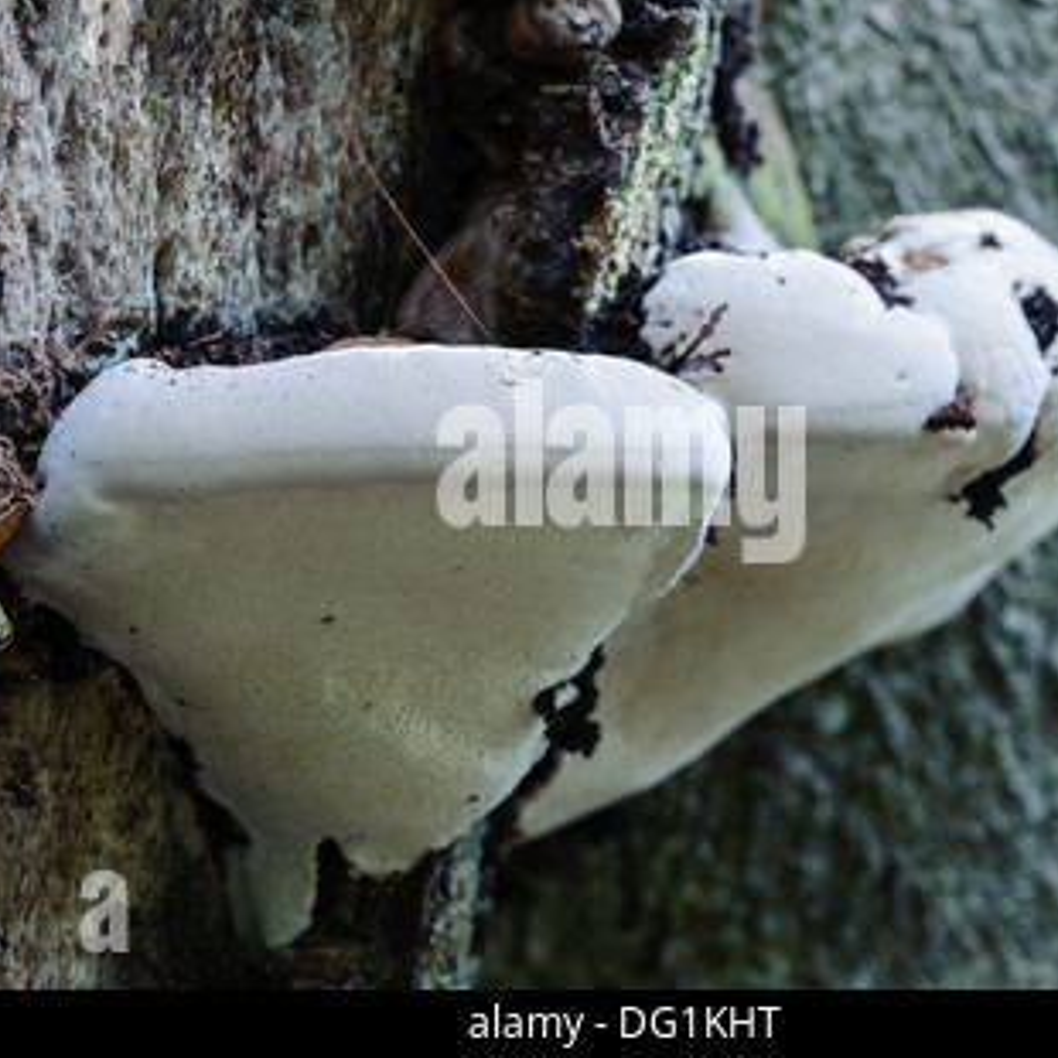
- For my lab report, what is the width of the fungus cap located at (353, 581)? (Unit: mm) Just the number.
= 115
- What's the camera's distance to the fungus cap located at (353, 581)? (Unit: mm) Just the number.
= 458
